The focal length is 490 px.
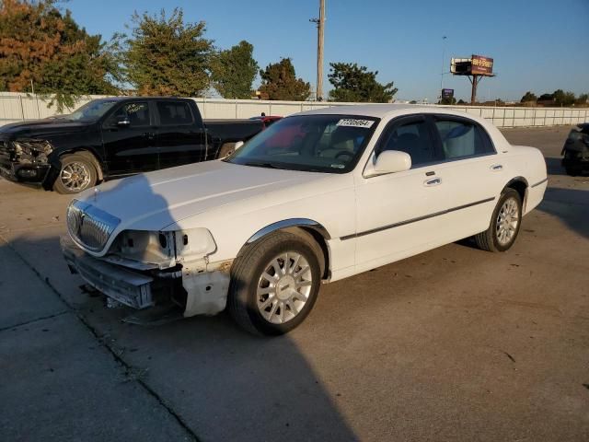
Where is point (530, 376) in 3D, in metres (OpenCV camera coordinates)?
(1.50, 0.99, 3.12)

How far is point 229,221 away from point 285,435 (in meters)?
1.34

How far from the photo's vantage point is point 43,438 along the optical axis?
2.53 m

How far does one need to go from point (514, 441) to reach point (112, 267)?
8.66ft

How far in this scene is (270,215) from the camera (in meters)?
3.38

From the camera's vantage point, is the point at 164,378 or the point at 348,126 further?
the point at 348,126

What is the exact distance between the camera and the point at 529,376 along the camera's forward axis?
3.12 metres

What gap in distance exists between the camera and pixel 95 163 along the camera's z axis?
343 inches

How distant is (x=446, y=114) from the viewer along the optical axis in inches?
194

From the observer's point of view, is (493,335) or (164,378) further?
(493,335)

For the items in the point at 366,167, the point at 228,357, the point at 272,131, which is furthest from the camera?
the point at 272,131

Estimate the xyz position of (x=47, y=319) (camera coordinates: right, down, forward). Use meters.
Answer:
(-1.93, 0.77, 3.83)

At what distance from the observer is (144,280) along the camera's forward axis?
10.0ft

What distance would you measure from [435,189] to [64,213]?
5522 millimetres

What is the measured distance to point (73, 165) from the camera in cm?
854

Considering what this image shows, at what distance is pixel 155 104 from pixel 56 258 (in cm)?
489

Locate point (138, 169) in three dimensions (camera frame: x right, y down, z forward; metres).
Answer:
(-2.93, -0.96, 9.20)

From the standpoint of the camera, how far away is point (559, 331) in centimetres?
374

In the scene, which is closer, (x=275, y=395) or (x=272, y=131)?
(x=275, y=395)

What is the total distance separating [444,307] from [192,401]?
2316 millimetres

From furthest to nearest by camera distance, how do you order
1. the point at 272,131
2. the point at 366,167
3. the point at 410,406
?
the point at 272,131 > the point at 366,167 > the point at 410,406

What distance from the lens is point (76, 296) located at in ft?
14.0

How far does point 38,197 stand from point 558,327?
8220 mm
